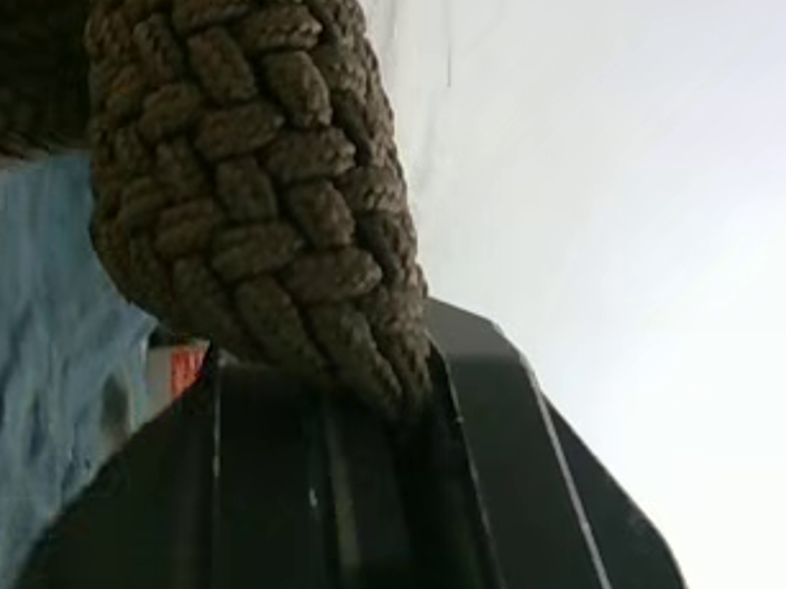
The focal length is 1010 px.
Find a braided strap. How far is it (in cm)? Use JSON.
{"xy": [252, 195], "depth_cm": 7.5}
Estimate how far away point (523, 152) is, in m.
0.811
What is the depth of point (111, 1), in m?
0.087
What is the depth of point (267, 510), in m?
0.064
